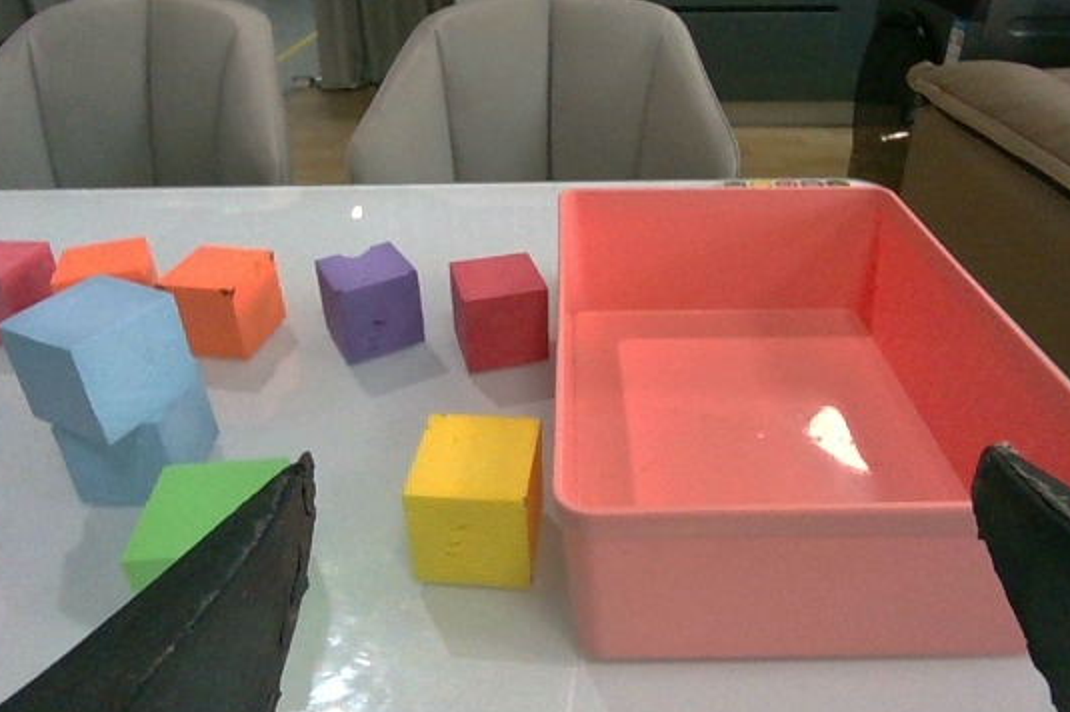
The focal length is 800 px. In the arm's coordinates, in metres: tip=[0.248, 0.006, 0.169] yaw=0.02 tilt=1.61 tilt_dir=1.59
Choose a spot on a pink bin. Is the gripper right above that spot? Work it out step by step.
Pink bin: at (847, 557)
Spot straight below the gripper: below the image
Gap right in the image ≈ 0.107 m
Gap up in the image ≈ 0.157 m
Image right, in the arm's axes = (cos(yaw), sin(yaw)) = (cos(0.02), sin(0.02)) = (1.000, 0.020)
Image up, in the arm's axes = (-sin(yaw), cos(yaw)) = (-0.020, 1.000)
Move = gap right × image right + gap up × image up = 0.107 × (1.000, 0.020) + 0.157 × (-0.020, 1.000) = (0.104, 0.159) m
Goal = tip + move = (0.248, 0.006) + (0.104, 0.159) = (0.352, 0.165) m
Length of the move = √(0.104² + 0.159²) = 0.190 m
Lined up (within 0.02 m)? 0.190 ≥ 0.02, so no
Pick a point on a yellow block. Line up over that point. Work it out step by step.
Yellow block: at (477, 497)
Spot straight below the gripper: below the image
Gap right in the image ≈ -0.047 m
Gap up in the image ≈ 0.208 m
Image right, in the arm's axes = (cos(yaw), sin(yaw)) = (cos(0.02), sin(0.02)) = (1.000, 0.020)
Image up, in the arm's axes = (-sin(yaw), cos(yaw)) = (-0.020, 1.000)
Move = gap right × image right + gap up × image up = -0.047 × (1.000, 0.020) + 0.208 × (-0.020, 1.000) = (-0.051, 0.207) m
Goal = tip + move = (0.248, 0.006) + (-0.051, 0.207) = (0.197, 0.213) m
Length of the move = √((-0.051)² + 0.207²) = 0.213 m
Lined up already (within 0.02 m)? 0.213 ≥ 0.02, so no
